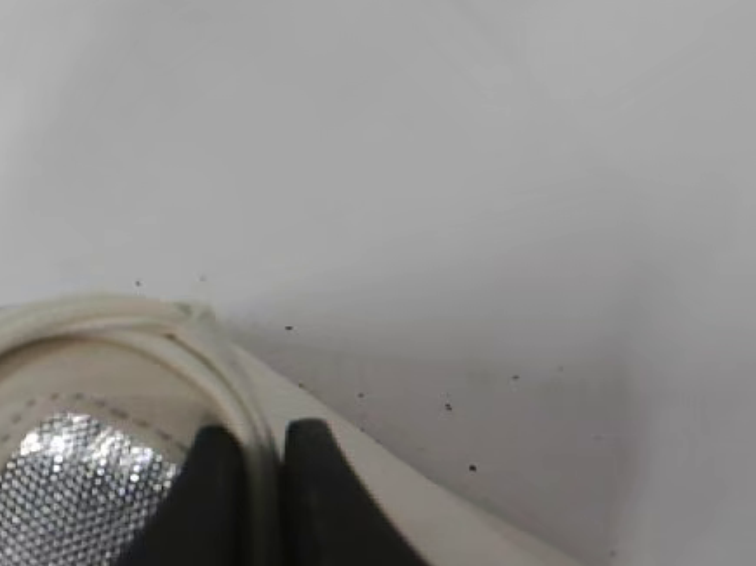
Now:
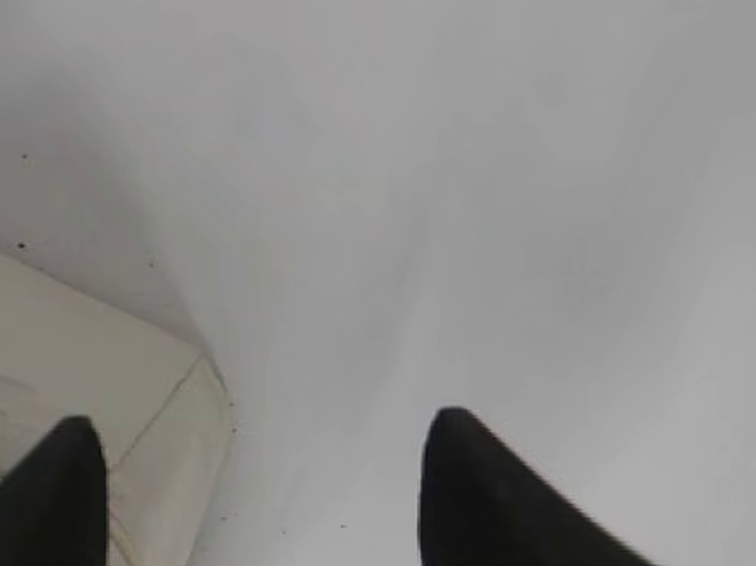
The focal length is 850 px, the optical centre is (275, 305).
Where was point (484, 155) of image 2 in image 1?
out of view
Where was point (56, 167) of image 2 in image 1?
[534, 413]
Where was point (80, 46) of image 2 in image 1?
[615, 306]
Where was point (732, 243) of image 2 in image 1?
out of view
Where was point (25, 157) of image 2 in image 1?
[504, 389]
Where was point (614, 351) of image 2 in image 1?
out of view
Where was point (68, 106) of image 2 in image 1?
[575, 359]
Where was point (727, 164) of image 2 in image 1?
out of view
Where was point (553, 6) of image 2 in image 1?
out of view
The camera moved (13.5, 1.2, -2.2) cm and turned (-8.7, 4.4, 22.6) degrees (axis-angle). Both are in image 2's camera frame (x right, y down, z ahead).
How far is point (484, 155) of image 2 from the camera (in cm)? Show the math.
In image 1: out of view, so can't triangulate
Depth ~ 27.8 cm
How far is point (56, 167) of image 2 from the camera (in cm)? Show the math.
In image 1: (534, 413)
Lens distortion: small
Corrected for the turn = (534, 413) rotated by (8.7, -4.4, -22.6) degrees = (462, 193)
Disparity in x = 462 - 56 = 406 px
Pixels from centre = 462 - 275 = 187 px
Depth = (focal length * move right - pixels from centre * move ahead) / disparity = (850 * 13.5 - 187 * (-2.2)) / 406 = (11475 - (-411.4)) / 406 = 11886.4 / 406 = 29.3 cm
